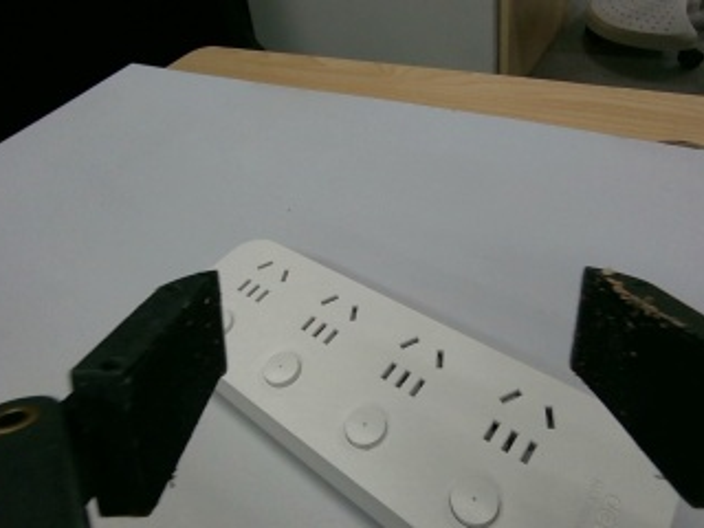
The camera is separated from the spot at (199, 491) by 19cm.
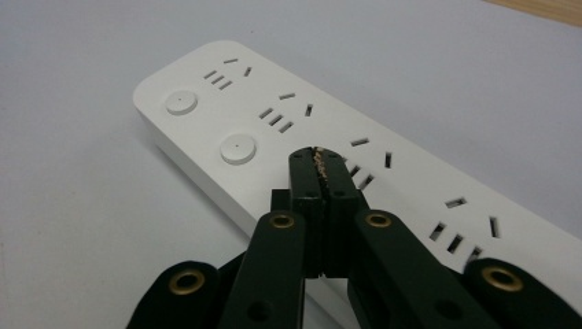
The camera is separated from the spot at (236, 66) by 16cm.
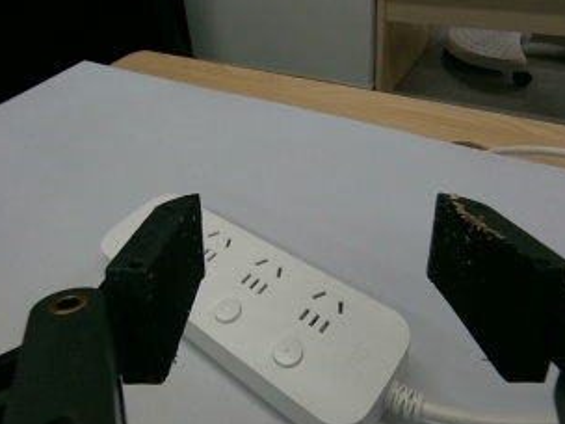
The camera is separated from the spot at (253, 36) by 157cm.
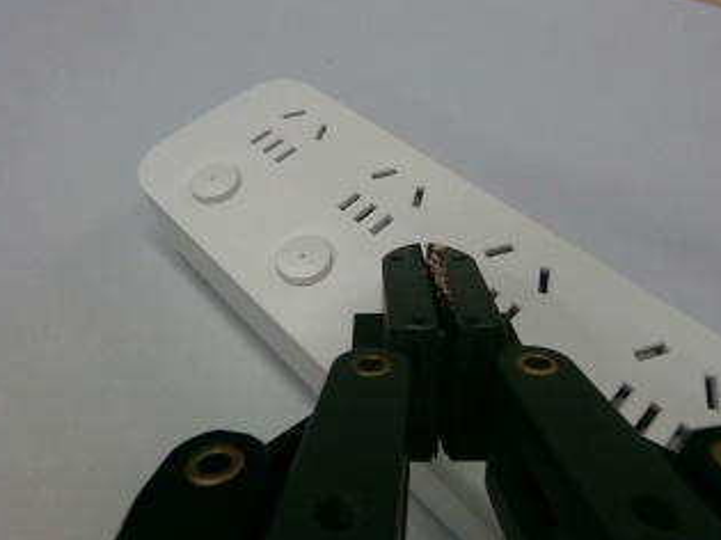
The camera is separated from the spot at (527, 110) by 21cm.
